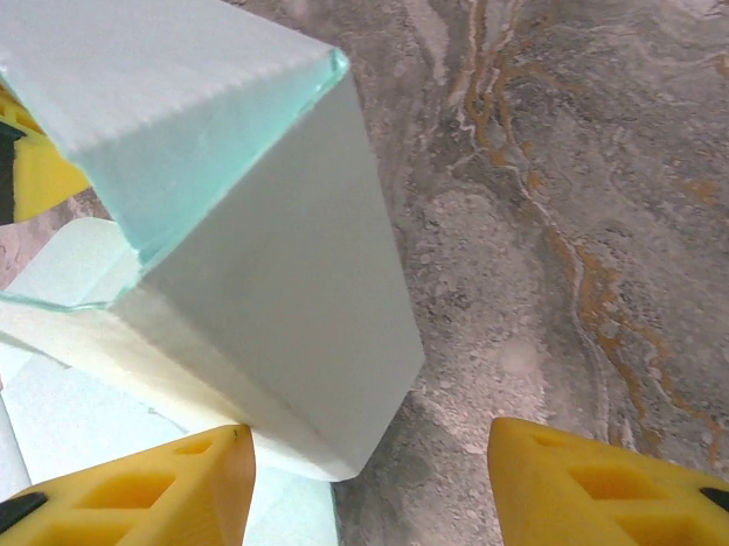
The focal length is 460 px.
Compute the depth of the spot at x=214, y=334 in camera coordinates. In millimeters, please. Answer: about 66 mm
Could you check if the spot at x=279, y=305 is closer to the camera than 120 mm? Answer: yes
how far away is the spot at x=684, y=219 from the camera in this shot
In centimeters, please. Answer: about 13.6 cm
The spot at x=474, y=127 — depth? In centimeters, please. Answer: about 17.0 cm
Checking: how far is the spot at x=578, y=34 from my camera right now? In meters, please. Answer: about 0.159 m
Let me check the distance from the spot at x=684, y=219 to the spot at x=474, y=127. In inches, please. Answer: about 3.0 in
